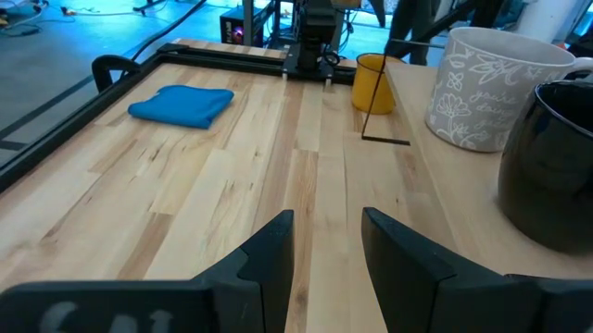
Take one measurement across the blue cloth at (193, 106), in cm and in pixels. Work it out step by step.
Real span ≈ 15.4 cm
Edges: (140, 102), (224, 109)
Span in pixels = sqrt((224 - 140)^2 + (109 - 102)^2) = 84 px
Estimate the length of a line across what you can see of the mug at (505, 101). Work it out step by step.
Real span ≈ 11.9 cm
Edges: (490, 151), (525, 36)
Span in pixels = sqrt((525 - 490)^2 + (151 - 36)^2) = 120 px
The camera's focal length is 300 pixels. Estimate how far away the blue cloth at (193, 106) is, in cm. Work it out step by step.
Depth = focal length * real span / span in pixels = 300 * 15.4 / 84 = 55.0 cm
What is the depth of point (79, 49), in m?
2.755
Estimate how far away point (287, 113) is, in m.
0.614
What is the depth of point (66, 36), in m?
2.969
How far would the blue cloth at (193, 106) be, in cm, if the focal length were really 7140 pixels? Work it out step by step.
Depth = focal length * real span / span in pixels = 7140 * 15.4 / 84 = 1309.0 cm
